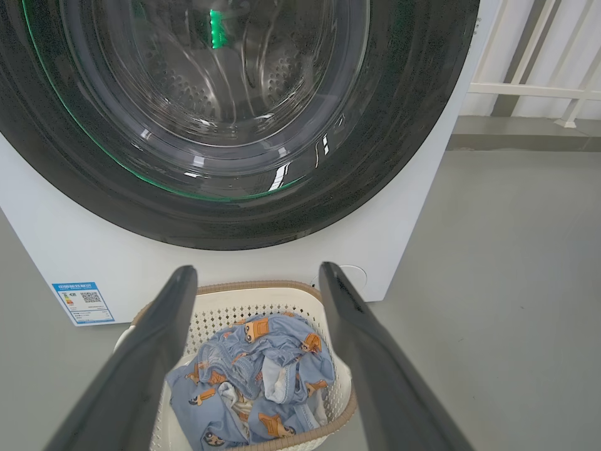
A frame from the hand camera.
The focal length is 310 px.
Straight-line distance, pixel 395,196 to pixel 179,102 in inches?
12.5 in

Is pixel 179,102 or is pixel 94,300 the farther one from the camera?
pixel 94,300

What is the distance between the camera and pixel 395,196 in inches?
18.1 in

